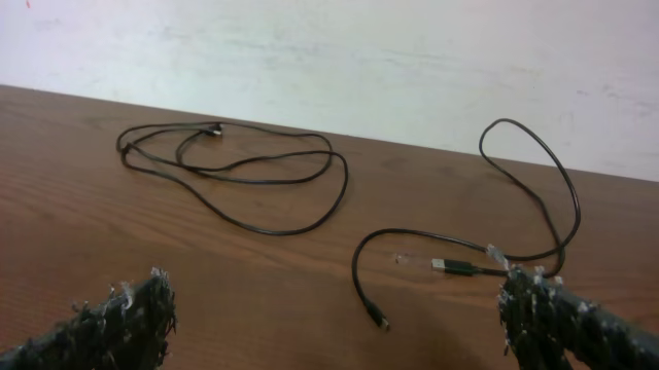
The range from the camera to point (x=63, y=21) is 61.6 cm.
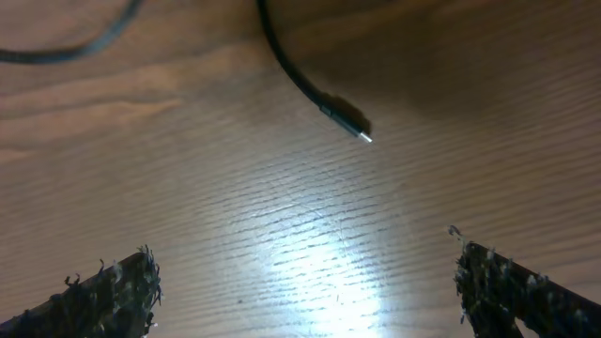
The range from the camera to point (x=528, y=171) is 16.3 cm.
